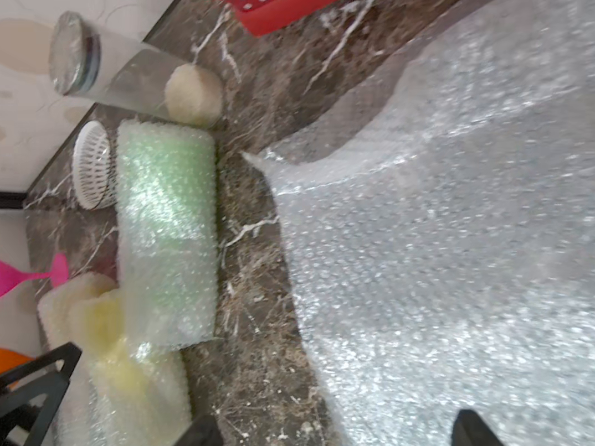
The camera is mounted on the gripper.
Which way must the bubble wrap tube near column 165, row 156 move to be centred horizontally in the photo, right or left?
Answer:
right
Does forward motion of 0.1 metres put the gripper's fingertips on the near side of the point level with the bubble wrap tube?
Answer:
Yes
